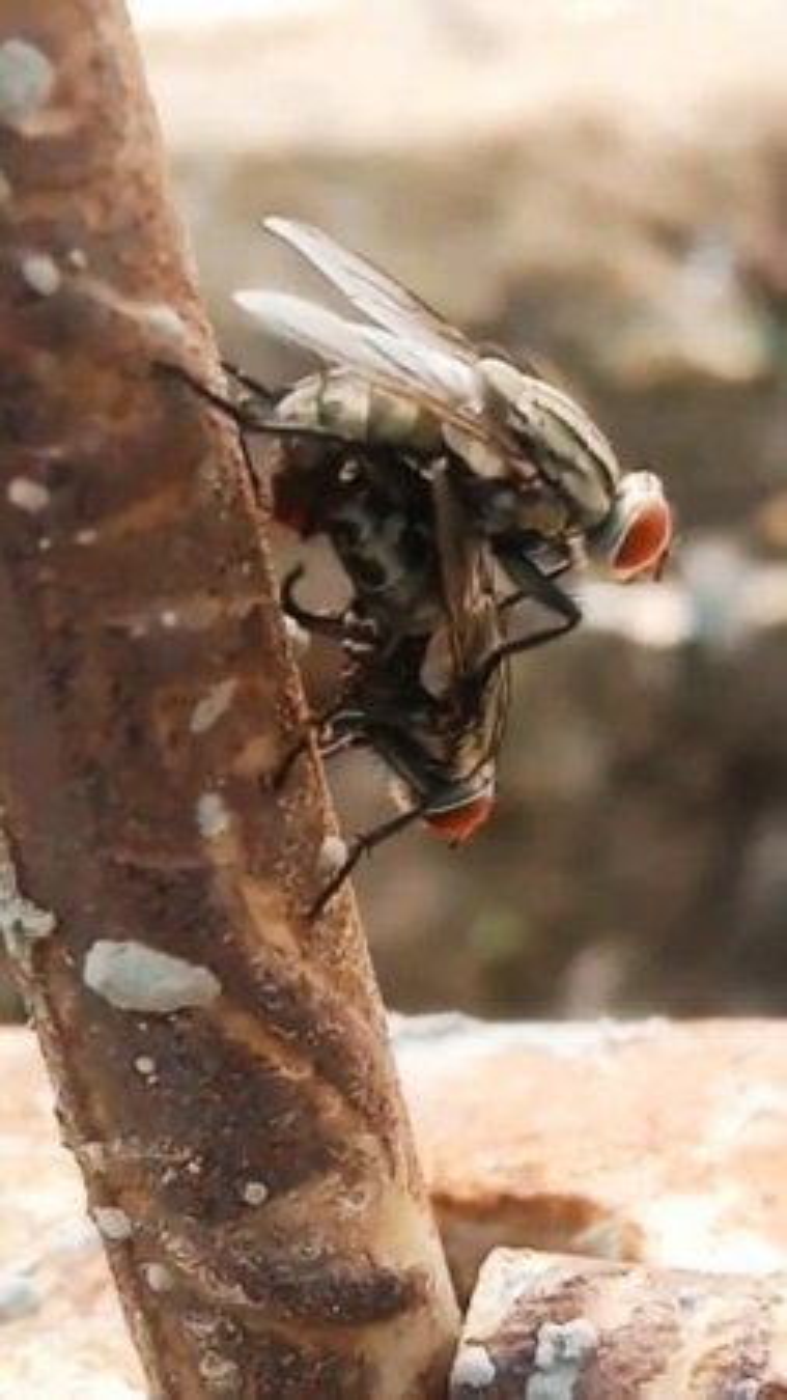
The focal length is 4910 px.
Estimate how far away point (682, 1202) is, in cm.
11.7
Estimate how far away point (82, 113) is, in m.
0.090
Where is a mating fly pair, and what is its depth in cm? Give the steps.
Pixel: (430, 524)
Opposite edges: (368, 262), (486, 816)
Size in pixels = √((486 − 368)² + (816 − 262)²) = 566 px
Actual size ≈ 1.2 cm
Distance = focal length × actual size / size in pixels = 4910 × 1.2 / 566 = 10.4 cm
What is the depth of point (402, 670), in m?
0.106
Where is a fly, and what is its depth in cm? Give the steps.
Pixel: (465, 418)
Opposite edges: (265, 225), (661, 567)
Size in pixels = √((661 − 265)² + (567 − 225)²) = 523 px
Actual size ≈ 1.1 cm
Distance = focal length × actual size / size in pixels = 4910 × 1.1 / 523 = 10.3 cm
